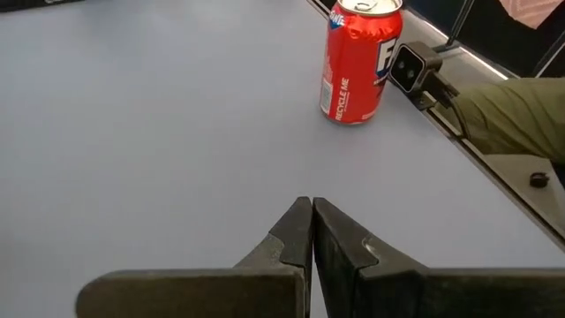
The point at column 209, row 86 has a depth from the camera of 36 centimetres.
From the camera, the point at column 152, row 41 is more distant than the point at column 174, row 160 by 14 centimetres.
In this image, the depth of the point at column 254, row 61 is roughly 39 centimetres.
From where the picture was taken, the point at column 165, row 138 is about 31 centimetres away.
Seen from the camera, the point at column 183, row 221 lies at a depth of 25 centimetres.
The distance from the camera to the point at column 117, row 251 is 23 centimetres.
